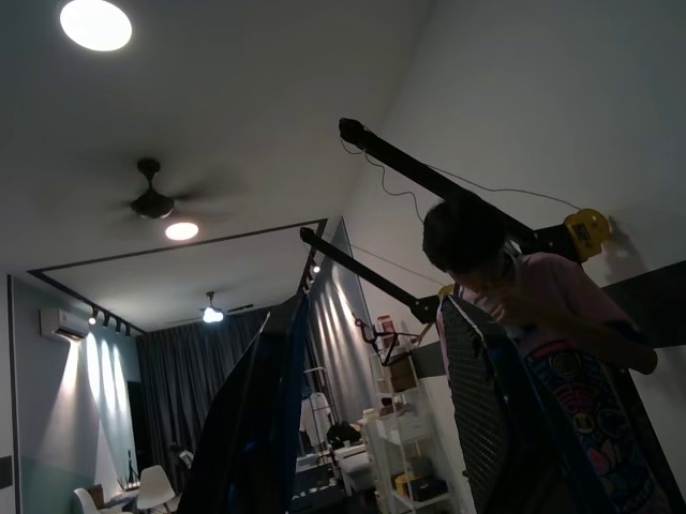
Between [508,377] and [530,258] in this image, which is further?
[530,258]

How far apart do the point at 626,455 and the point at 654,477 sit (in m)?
0.09

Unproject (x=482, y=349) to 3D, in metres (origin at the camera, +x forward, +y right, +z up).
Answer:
(0.085, 0.028, -0.019)

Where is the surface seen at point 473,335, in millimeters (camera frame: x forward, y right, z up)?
(91, 28, -17)

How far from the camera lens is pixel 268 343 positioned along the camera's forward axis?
82mm

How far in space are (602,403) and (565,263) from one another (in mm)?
337

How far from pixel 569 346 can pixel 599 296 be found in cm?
14.9

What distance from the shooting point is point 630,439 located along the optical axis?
958mm

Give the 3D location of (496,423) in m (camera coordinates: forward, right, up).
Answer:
(0.074, 0.026, -0.029)

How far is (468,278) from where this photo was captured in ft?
3.51

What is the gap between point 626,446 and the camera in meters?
0.95

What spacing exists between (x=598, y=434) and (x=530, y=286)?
36.3 cm

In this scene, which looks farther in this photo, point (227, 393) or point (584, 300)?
point (584, 300)

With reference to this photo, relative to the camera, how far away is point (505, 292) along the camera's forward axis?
3.404ft

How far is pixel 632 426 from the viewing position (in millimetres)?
1014

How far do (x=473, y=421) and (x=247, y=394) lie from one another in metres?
0.05

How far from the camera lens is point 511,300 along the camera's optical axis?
3.236 feet

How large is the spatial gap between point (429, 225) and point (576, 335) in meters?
0.43

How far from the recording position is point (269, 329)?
0.09 meters

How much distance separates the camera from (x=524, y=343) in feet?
3.39

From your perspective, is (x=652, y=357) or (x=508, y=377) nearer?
(x=508, y=377)
